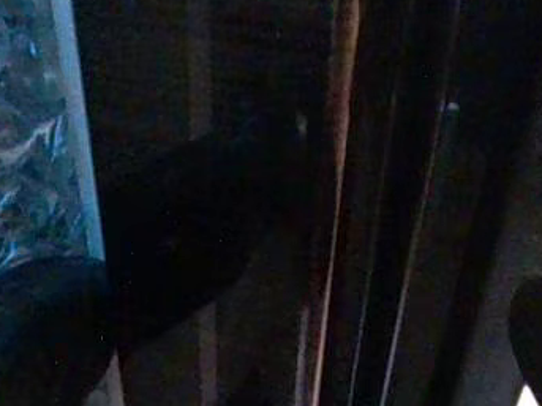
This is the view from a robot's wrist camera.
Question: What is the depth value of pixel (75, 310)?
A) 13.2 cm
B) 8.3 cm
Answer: B

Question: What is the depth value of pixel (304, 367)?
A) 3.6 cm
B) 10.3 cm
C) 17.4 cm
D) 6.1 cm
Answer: B

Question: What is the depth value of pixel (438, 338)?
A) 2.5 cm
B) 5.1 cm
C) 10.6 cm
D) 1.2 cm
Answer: C

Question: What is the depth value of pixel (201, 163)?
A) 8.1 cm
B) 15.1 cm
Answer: A

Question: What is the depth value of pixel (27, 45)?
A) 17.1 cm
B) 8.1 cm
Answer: B

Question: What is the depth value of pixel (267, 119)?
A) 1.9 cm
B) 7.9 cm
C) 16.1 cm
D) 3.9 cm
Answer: B

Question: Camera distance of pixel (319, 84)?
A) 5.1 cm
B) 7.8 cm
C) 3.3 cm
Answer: B

